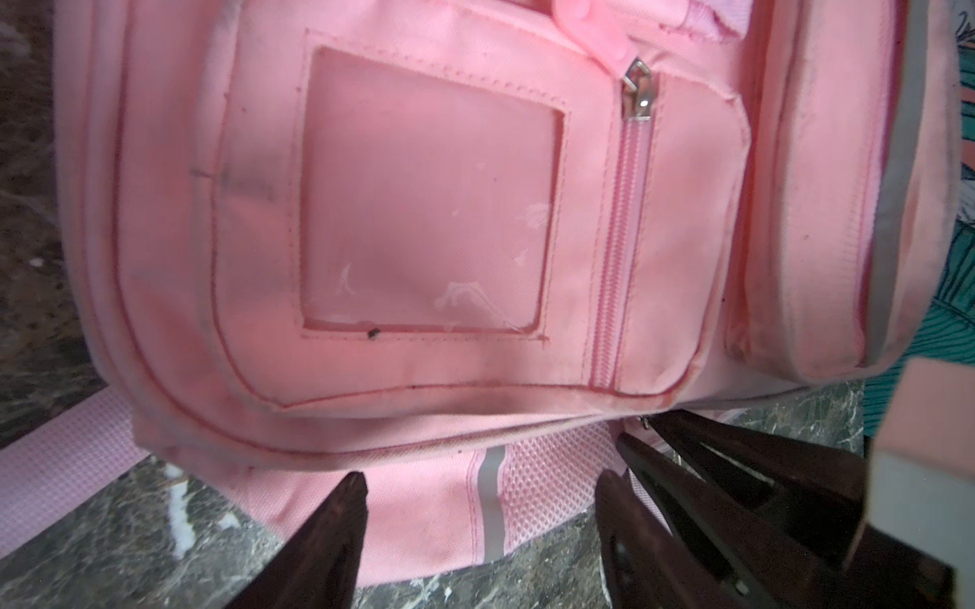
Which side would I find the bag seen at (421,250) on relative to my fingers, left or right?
Left
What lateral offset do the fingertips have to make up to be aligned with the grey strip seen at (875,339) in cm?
Right: 18 cm
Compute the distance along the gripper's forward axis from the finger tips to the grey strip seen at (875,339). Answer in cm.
About 6 cm
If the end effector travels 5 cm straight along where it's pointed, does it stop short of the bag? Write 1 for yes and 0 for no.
0
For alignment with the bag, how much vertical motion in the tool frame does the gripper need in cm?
Up: 5 cm
